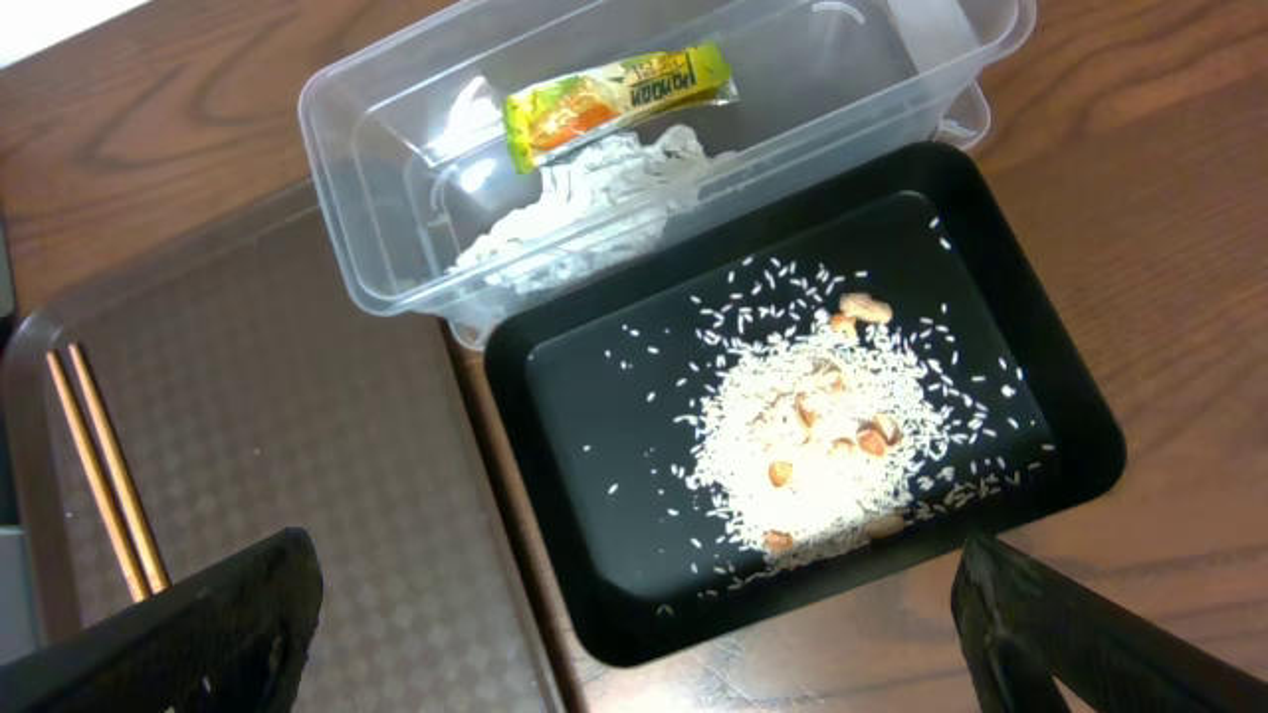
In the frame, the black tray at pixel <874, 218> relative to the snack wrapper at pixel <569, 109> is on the right.
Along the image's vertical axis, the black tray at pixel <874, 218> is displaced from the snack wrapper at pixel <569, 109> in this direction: down.
